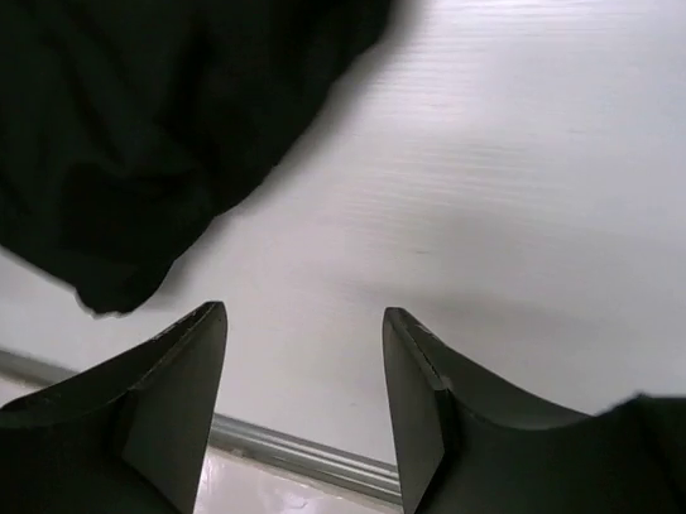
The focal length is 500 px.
Where along the depth axis is the surface at <666, 89>, counting from the camera? About 23.1 cm from the camera.
At what distance from the camera does the surface at <18, 264> appear? Its depth is about 38.9 cm.
What distance separates the surface at <388, 43> from the camera? 25.9 cm from the camera.
If I'm looking through this camera, how far away is the surface at <44, 90>? Roughly 24.7 cm.
Work out whether the surface at <78, 320> or the surface at <144, 53> is the more distant one. The more distant is the surface at <78, 320>.
Tell me the distance between the surface at <666, 89> and the surface at <78, 320>. It comes to 41.5 cm.
